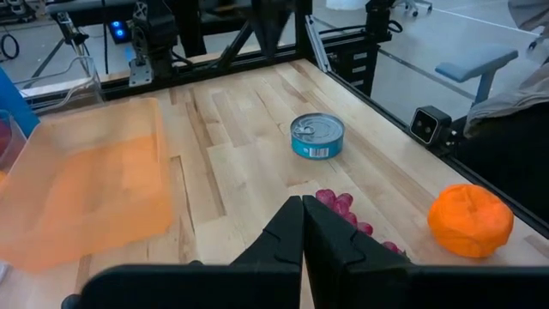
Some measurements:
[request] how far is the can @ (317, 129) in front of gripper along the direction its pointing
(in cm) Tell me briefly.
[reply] The axial distance from the jaws to the can @ (317, 129) is 33.2 cm.
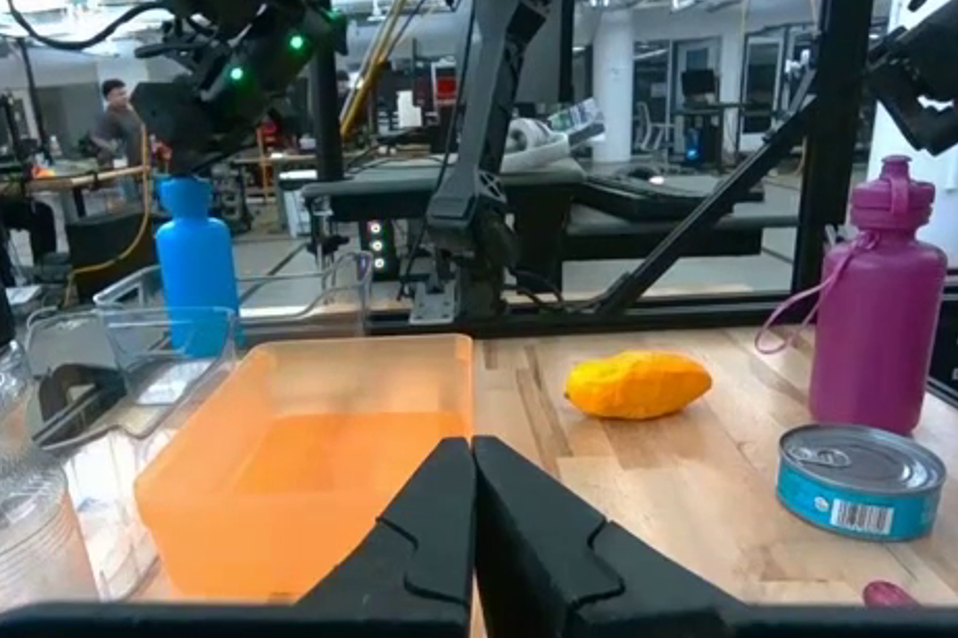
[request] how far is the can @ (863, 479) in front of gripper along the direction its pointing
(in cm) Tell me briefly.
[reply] The axial distance from the jaws to the can @ (863, 479) is 23.6 cm.
